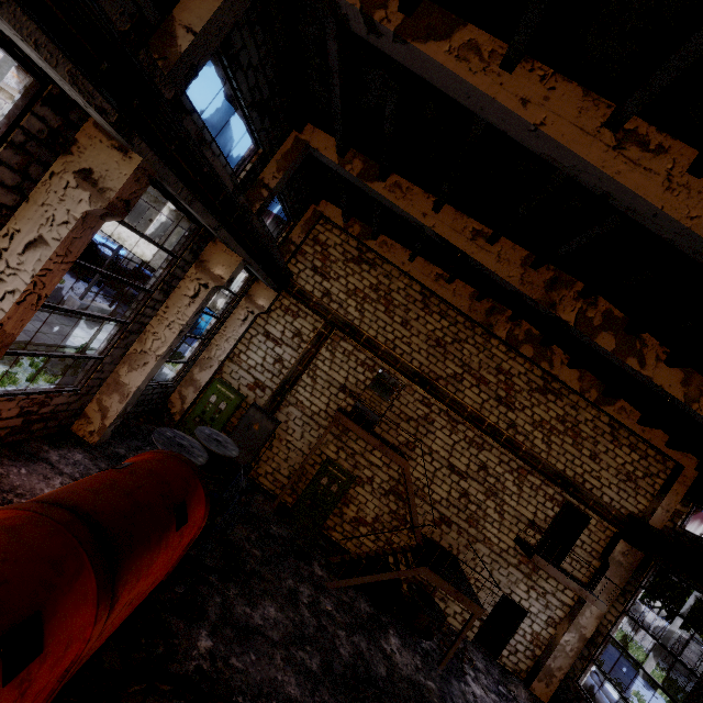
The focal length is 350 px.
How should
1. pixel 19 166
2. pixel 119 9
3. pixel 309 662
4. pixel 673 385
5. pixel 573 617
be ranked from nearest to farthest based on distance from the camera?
pixel 119 9 → pixel 19 166 → pixel 309 662 → pixel 673 385 → pixel 573 617

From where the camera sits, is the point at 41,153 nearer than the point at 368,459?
Yes

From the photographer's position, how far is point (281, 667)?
7.19 metres

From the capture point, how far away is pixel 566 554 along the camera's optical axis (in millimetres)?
13617

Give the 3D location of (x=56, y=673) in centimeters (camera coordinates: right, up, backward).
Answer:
(-323, -353, -385)

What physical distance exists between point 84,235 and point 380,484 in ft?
39.8

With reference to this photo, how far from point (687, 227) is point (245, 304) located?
12.6 m

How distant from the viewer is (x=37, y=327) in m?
14.6

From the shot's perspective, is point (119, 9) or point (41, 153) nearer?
point (119, 9)

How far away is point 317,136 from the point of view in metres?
9.71

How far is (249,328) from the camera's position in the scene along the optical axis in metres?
14.2

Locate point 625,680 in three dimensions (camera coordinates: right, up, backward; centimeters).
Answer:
(1815, -2179, -2328)

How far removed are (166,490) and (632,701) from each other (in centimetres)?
2842

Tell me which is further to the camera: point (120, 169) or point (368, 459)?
point (368, 459)

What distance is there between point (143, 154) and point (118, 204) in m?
0.82

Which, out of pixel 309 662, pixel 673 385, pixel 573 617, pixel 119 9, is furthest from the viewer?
pixel 573 617

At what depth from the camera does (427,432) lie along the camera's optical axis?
13.9m

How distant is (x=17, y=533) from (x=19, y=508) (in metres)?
0.53

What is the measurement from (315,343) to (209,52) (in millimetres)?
9607

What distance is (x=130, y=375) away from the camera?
370 inches

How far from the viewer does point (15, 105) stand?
4.41 meters

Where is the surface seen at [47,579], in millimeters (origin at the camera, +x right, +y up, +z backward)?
(-3217, -2414, -3723)

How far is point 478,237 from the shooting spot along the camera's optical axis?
9500 mm
